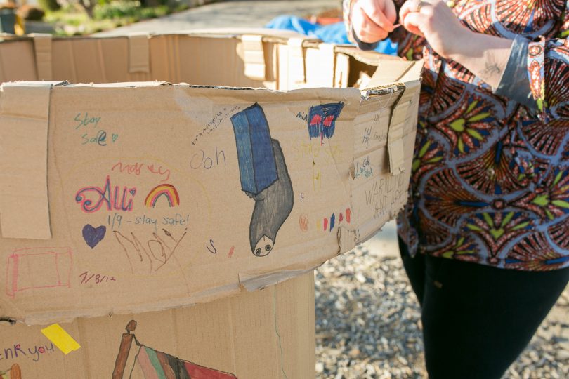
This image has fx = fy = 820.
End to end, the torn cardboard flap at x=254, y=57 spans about 0.1 m.
